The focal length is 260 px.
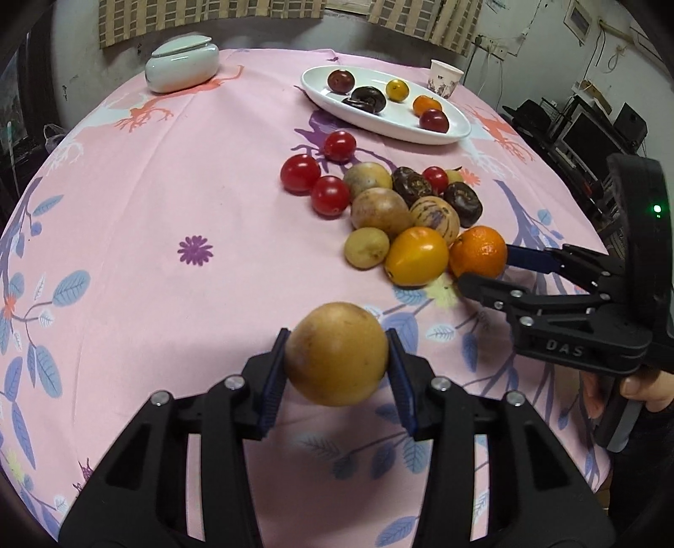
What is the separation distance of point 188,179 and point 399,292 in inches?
7.62

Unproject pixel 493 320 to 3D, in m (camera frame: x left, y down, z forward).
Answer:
(-0.120, 0.040, 0.170)

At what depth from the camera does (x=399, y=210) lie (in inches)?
6.56

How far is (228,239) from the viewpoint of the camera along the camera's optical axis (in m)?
0.166

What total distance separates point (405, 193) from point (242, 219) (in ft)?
0.427

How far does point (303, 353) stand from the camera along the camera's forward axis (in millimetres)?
92

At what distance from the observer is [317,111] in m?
0.285

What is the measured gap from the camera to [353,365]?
0.289 ft

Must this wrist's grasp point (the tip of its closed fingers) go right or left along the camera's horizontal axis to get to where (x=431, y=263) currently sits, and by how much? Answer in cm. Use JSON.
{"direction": "right", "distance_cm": 5.8}

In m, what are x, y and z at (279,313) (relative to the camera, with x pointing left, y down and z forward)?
(0.033, 0.026, 0.146)

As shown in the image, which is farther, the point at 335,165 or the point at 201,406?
the point at 335,165

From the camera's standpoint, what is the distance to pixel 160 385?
10.6 cm

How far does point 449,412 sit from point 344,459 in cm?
7.8

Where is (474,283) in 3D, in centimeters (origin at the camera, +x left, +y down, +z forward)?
(-9.1, 1.0, 15.4)

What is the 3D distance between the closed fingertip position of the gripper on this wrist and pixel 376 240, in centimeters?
6.5

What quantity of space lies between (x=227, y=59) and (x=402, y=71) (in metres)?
0.415

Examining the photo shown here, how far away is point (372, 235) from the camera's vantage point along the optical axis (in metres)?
0.163

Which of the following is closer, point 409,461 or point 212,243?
point 409,461

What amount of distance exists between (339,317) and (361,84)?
42.6 cm

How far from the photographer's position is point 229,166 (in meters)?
0.203

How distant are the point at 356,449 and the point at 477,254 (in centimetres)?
14.1

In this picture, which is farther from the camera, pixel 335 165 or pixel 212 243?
pixel 335 165

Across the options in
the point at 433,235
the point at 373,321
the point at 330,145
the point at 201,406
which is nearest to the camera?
the point at 201,406

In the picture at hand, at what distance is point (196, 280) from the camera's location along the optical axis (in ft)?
0.474

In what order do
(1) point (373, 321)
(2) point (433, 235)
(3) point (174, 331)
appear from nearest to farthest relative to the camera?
(1) point (373, 321) → (3) point (174, 331) → (2) point (433, 235)

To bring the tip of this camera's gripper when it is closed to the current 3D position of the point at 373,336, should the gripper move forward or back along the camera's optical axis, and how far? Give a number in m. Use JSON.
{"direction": "back", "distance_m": 0.036}

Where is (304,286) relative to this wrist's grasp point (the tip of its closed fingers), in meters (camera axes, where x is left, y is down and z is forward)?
(0.020, -0.023, 0.029)
